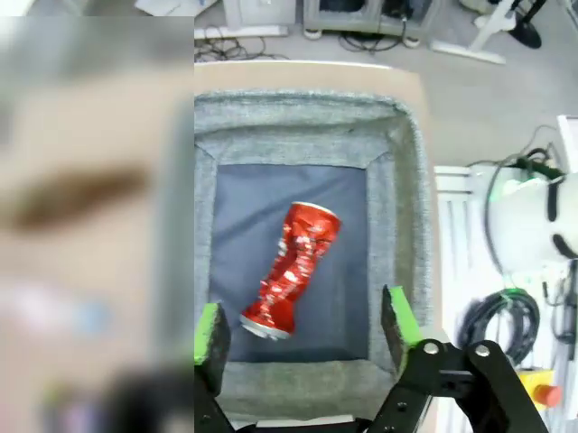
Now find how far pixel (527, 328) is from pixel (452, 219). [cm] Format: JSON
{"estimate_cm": 23.8}
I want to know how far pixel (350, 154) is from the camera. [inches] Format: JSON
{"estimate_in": 13.2}
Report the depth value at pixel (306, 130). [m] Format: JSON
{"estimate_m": 0.318}
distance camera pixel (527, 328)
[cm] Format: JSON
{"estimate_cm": 42.8}
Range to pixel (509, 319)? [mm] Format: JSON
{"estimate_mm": 434}
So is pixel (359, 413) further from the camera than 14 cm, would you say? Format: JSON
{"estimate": true}
